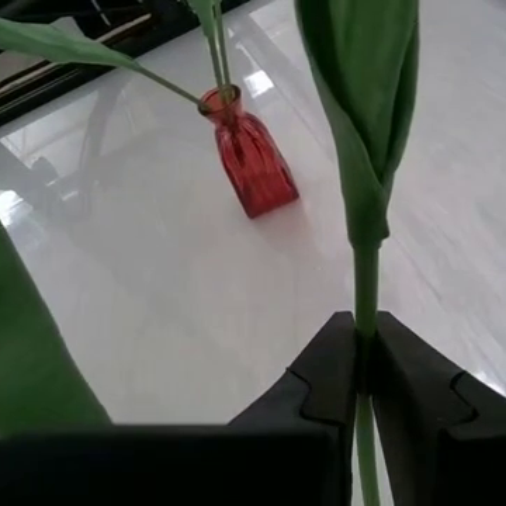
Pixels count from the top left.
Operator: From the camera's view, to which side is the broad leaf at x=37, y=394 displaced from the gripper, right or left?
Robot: left
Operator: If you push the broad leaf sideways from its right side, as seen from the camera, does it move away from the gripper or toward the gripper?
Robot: away from the gripper
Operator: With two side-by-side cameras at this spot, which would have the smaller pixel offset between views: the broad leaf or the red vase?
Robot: the red vase
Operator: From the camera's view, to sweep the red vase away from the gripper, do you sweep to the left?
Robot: yes
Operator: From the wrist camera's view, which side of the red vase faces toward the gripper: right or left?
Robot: right
